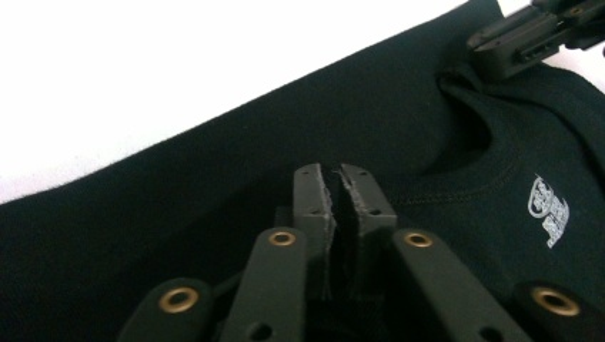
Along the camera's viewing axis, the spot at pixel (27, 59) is 11.9 cm out.
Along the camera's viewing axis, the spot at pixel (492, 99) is 18.5 cm out.
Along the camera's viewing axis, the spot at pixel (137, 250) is 8.3 cm out.
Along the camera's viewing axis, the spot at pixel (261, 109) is 14.2 cm out.
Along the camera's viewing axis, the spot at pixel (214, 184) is 9.9 cm out.
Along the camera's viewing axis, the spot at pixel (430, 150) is 16.6 cm out.
